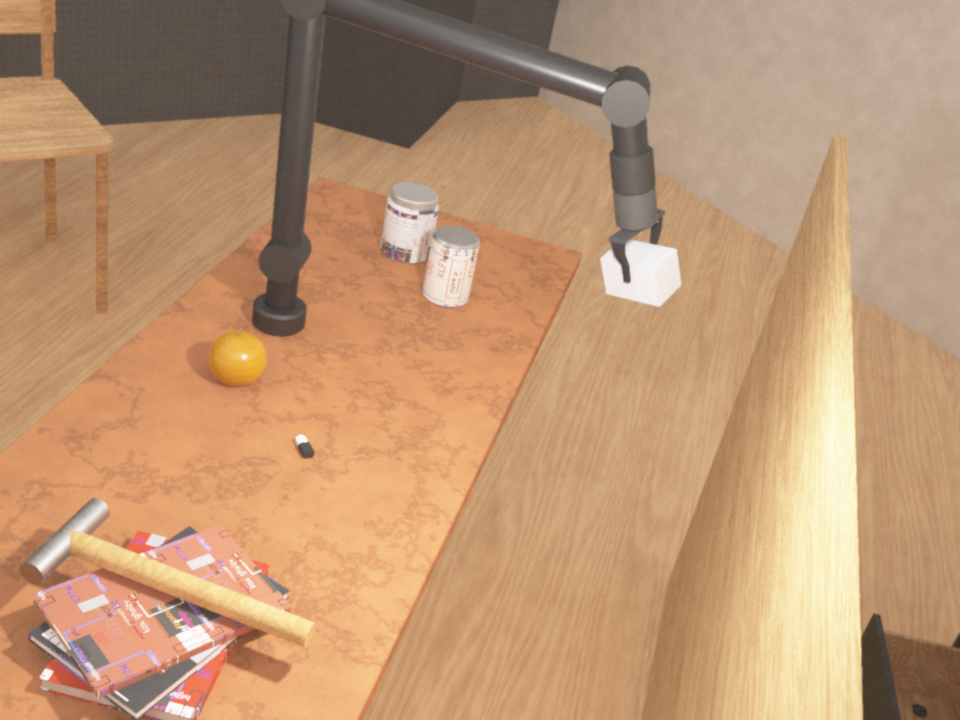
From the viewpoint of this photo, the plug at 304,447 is 4.5 feet away.
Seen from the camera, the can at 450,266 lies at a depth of 5.6 feet.
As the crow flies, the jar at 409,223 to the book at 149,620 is 2.9 feet.
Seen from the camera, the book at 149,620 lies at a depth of 3.5 feet.
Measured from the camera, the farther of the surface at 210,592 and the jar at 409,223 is the jar at 409,223.
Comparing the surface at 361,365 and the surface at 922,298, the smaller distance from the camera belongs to the surface at 361,365.
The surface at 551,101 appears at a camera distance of 15.6 feet.
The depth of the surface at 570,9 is 14.9 feet.
